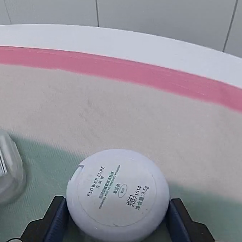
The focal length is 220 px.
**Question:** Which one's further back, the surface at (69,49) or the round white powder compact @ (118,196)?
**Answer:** The surface at (69,49).

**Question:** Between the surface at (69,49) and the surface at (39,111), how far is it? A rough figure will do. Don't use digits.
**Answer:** Three inches.

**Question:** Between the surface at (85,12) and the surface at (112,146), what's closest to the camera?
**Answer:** The surface at (112,146).

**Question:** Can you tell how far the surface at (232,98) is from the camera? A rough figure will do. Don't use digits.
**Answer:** Seven inches.

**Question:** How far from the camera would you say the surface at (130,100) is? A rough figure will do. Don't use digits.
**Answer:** Seven inches.

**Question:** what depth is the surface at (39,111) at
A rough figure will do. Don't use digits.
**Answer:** Seven inches.

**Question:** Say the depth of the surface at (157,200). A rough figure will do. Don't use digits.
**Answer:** Four inches.

